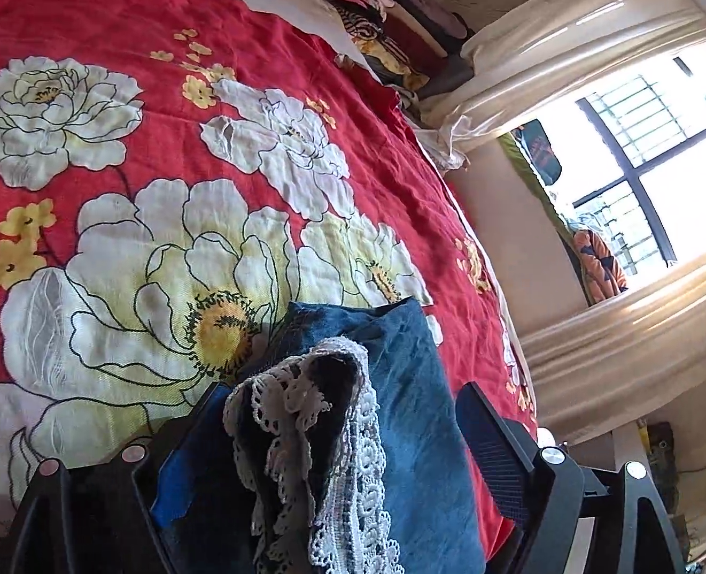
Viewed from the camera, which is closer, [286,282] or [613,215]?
[286,282]

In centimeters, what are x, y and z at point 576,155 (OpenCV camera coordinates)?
(159.6, -95.6, 182.0)

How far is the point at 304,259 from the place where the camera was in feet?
0.661

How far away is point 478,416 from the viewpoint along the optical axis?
0.093m

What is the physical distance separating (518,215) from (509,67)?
819 millimetres

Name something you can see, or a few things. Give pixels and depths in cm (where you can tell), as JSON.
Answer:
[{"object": "curtained window", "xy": [662, 149]}, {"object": "red bedspread", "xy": [101, 122], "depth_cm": 12.1}, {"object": "lace", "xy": [342, 470]}]

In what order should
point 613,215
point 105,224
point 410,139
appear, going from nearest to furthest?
point 105,224 < point 410,139 < point 613,215

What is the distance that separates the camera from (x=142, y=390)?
0.329 ft

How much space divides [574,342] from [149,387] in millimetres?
1612

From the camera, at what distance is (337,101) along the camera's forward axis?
383mm

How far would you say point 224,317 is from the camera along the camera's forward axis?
142 millimetres

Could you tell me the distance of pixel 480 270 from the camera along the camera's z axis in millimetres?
484

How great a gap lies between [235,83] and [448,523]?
14.51 inches

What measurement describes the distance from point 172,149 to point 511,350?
0.484 metres

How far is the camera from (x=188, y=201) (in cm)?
15.1

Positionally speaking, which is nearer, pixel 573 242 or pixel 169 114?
pixel 169 114

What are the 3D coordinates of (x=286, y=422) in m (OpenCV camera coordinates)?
(-0.019, 0.038, 0.086)

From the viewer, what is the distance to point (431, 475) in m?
0.174
